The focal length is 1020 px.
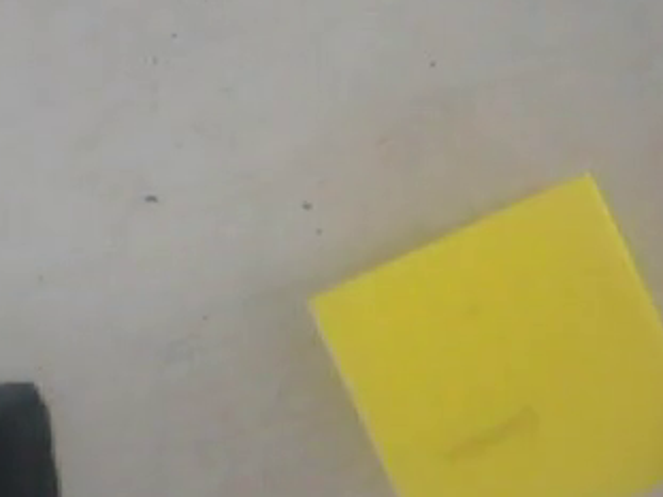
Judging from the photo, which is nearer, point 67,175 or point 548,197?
point 548,197

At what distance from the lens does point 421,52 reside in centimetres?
26.1

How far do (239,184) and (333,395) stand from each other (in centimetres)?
5.9

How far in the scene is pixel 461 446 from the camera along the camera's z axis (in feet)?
0.64

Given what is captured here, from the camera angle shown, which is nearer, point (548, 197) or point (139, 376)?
point (548, 197)

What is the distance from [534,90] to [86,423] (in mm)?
141

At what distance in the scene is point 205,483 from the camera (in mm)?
260

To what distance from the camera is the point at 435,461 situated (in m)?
0.20

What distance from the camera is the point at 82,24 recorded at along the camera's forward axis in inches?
10.53

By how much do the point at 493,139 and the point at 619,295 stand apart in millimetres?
74

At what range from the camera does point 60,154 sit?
0.27 meters

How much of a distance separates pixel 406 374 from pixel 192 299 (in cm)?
8.3

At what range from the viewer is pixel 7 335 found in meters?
0.27

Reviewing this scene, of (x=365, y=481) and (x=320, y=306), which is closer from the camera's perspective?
(x=320, y=306)

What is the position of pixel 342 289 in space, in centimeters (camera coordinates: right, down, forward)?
(0.2, 0.8, 19.9)

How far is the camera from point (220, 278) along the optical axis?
26.2cm

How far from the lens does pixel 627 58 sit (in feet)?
0.84

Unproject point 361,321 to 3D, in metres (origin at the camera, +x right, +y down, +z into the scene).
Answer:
(0.006, 0.014, 0.198)

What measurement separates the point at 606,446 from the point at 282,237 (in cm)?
10.2

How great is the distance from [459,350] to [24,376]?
0.12 m

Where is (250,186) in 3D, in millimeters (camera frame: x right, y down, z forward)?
(-21, -16, 262)
